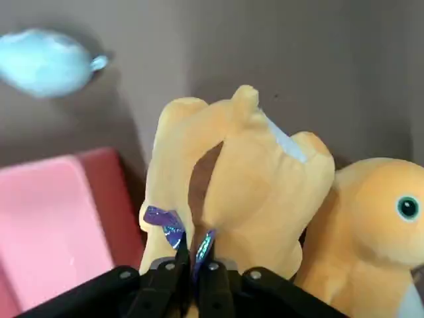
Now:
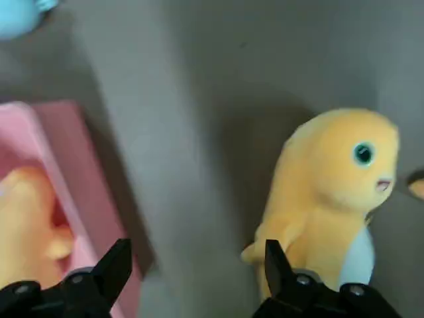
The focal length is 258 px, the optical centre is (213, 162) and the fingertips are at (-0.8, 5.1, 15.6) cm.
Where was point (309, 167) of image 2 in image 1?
[350, 218]
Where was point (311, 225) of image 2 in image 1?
[354, 281]
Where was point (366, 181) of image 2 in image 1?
[411, 236]
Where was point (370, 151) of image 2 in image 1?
[415, 204]
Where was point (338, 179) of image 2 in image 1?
[382, 233]
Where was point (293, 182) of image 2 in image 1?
[332, 233]
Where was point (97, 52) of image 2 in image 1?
[138, 103]
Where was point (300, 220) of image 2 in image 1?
[341, 274]
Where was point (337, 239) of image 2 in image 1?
[383, 298]
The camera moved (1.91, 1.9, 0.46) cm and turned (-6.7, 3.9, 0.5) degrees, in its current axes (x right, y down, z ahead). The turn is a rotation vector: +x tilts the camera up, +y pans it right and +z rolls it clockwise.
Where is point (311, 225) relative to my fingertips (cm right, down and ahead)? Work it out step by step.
Match in image 1: (354, 281)
Lens distortion: small
Without the rotation = (354, 281) rotated by (6.7, -3.9, -0.5) degrees = (327, 242)
Disparity in y = 242 - 225 = 17 px
Pixels from centre = 242 - 162 = 80 px
Depth = (focal length * move down - pixels from centre * move ahead) / disparity = (258 * 1.9 - 80 * 0.46) / 17 = (490.2 - 36.8) / 17 = 453.4 / 17 = 26.7 cm
Right of the camera = (x - centre x) * depth / focal length = (311 - 213) * 26.7 / 258 = 10.1 cm
Down from the camera = (y - centre y) * depth / focal length = (225 - 162) * 26.7 / 258 = 6.5 cm
From the fingertips = (right, down, depth) - fingertips = (10.1, 6.5, 26.7) - (-0.8, 5.1, 15.6) = (10.9, 1.4, 11.1) cm
Between the fingers? no
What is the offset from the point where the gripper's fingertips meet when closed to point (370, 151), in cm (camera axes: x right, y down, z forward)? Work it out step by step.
Match in image 1: (415, 204)
Lens distortion: small
Without the rotation = (415, 204) rotated by (6.7, -3.9, -0.5) degrees = (386, 171)
Disparity in y = 171 - 151 = 20 px
Pixels from centre = 171 - 162 = 9 px
Depth = (focal length * move down - pixels from centre * move ahead) / disparity = (258 * 1.9 - 9 * 0.46) / 20 = (490.2 - 4.14) / 20 = 486.06 / 20 = 24.3 cm
Right of the camera = (x - centre x) * depth / focal length = (370 - 213) * 24.3 / 258 = 14.8 cm
Down from the camera = (y - centre y) * depth / focal length = (151 - 162) * 24.3 / 258 = -1.0 cm
From the fingertips = (right, down, depth) - fingertips = (14.8, -1.0, 24.3) - (-0.8, 5.1, 15.6) = (15.6, -6.1, 8.7) cm
Between the fingers? no
